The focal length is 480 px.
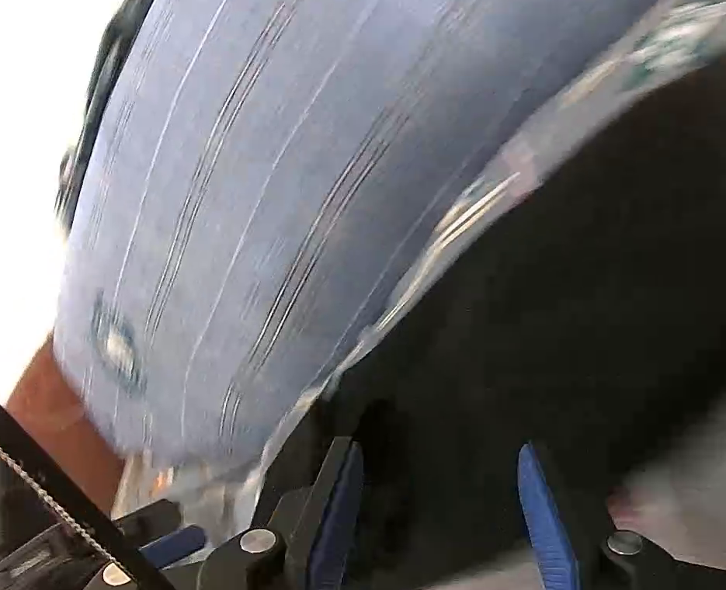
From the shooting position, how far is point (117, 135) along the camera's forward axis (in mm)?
546

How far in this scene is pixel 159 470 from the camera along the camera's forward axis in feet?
2.410

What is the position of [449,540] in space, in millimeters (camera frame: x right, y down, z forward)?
(36, 111, 193)

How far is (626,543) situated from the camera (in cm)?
6.2

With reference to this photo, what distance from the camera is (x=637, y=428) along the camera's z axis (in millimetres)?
137

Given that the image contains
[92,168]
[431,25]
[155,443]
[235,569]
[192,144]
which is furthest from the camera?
[155,443]

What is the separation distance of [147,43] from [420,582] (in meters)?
0.605

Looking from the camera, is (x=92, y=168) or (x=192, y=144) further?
(x=92, y=168)

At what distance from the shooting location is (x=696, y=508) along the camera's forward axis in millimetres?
106

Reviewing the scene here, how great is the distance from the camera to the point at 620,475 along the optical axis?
13.7cm

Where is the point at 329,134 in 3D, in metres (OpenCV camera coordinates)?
(-0.036, -0.156, 0.449)

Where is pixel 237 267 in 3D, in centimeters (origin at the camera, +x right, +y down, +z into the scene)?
(-14.7, -3.3, 54.6)

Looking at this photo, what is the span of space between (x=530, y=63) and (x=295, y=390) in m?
0.469

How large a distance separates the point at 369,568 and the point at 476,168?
35.2cm

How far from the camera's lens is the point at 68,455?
825mm

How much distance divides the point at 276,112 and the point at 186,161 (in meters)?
0.135

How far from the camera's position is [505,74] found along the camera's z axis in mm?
378

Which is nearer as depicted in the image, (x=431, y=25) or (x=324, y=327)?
(x=431, y=25)

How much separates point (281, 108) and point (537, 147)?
0.262 meters

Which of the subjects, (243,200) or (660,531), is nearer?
(660,531)

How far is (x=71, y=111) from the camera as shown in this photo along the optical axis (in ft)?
1.924

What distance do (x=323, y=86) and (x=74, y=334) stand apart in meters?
0.625

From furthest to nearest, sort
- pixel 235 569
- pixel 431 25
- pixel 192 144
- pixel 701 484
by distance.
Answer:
pixel 192 144
pixel 431 25
pixel 701 484
pixel 235 569
